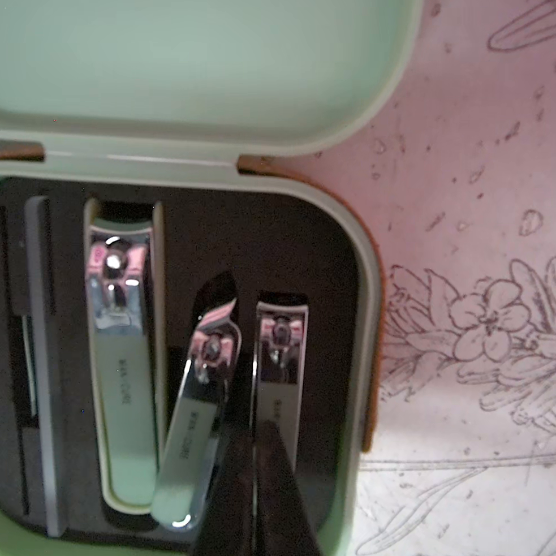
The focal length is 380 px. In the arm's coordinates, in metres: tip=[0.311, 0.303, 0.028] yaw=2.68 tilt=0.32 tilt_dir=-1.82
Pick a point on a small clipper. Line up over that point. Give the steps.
Small clipper: at (281, 318)
Where the gripper would land: (259, 405)
Error right in the image ≈ 0.005 m
Error up in the image ≈ 0.032 m
Image right, in the arm's axes = (cos(yaw), sin(yaw)) = (cos(2.68), sin(2.68)) = (-0.895, 0.445)
Image up, in the arm's axes = (-sin(yaw), cos(yaw)) = (-0.445, -0.895)
Move = error right × image right + error up × image up = 0.005 × (-0.895, 0.445) + 0.032 × (-0.445, -0.895) = (-0.019, -0.026) m
Goal = tip + move = (0.311, 0.303) + (-0.019, -0.026) = (0.292, 0.277) m
Distance to move = √((-0.019)² + (-0.026)²) = 0.032 m
Lined up to begin with (within 0.02 m)? 0.032 ≥ 0.02, so no
